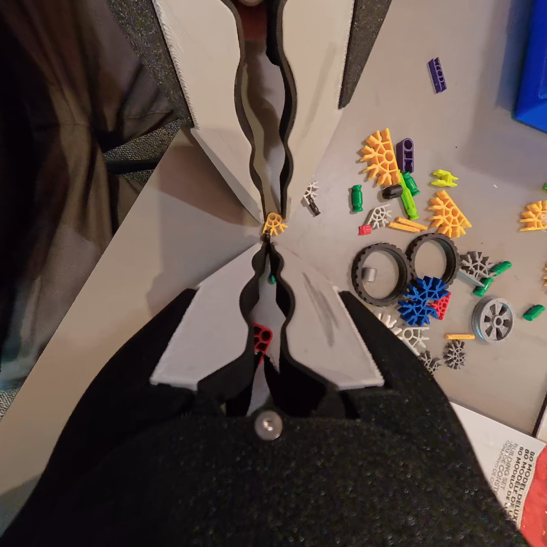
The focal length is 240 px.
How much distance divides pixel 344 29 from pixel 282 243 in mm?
101

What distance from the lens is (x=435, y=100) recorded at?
18.1 centimetres

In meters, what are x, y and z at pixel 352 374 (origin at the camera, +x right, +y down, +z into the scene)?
(0.021, 0.027, 0.067)

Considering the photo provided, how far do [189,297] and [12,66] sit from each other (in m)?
0.274

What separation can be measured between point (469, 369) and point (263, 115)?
0.248 metres

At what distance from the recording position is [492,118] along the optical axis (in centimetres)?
19.4

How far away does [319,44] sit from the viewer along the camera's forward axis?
8.5 cm

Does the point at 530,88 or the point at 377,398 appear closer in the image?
the point at 377,398

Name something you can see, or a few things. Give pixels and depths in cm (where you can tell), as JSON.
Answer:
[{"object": "red connector", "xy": [261, 338], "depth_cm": 15.4}, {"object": "thin black rod", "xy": [266, 238]}, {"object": "blue bin", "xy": [536, 54], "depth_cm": 17.9}]

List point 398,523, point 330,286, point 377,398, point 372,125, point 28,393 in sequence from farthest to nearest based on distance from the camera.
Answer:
point 372,125 > point 28,393 > point 330,286 > point 377,398 > point 398,523

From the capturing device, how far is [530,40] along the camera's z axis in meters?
0.191

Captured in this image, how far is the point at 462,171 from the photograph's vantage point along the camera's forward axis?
0.190 metres

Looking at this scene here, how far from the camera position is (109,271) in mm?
134

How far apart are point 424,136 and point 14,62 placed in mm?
333

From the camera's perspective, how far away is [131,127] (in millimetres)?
300

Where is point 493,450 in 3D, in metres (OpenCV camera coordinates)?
(0.179, 0.144, 0.202)

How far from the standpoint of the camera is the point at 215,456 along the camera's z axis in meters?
0.047

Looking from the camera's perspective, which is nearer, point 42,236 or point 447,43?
point 447,43
